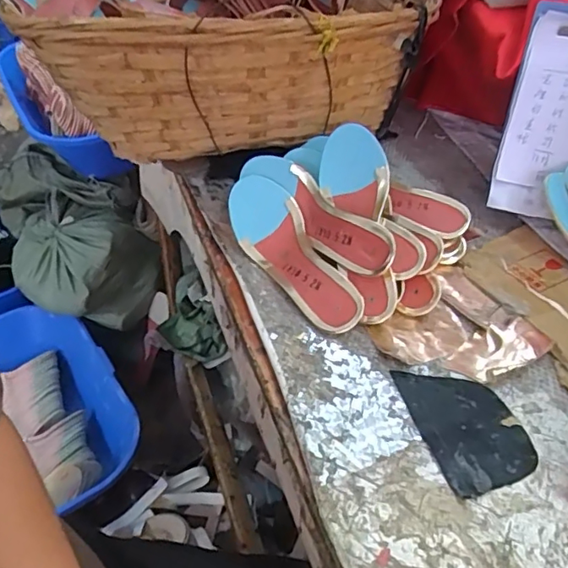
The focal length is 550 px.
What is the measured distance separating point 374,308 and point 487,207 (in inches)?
8.82

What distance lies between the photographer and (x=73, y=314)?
1.251 m

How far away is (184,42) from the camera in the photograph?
20.10 inches

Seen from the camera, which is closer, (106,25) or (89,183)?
(106,25)

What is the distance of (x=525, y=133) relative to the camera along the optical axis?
0.581m

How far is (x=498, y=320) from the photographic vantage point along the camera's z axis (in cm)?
50.9

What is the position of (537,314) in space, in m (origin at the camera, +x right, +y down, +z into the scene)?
(0.239, 0.028, 0.510)

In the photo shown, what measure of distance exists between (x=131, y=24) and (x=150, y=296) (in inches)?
34.88

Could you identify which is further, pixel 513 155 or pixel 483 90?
pixel 483 90

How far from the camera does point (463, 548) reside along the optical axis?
0.363m

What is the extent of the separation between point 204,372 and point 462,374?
800 millimetres

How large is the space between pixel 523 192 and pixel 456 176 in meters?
0.118

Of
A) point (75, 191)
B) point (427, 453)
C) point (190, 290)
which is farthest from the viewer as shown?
point (75, 191)

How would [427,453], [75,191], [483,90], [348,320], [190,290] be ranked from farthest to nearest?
[75,191], [190,290], [483,90], [348,320], [427,453]

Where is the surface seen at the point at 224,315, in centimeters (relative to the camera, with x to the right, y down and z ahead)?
(-6.3, 3.3, 58.1)

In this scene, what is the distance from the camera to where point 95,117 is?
0.603 metres

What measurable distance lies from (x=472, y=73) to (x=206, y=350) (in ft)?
2.487

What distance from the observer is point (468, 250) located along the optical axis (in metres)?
0.579

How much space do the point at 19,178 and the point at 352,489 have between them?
4.019 ft

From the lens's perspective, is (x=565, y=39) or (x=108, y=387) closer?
(x=565, y=39)

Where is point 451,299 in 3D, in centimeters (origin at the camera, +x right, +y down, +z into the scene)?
(16.5, 1.5, 53.4)

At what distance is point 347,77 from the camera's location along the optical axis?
23.16 inches

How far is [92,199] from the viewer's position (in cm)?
129.4
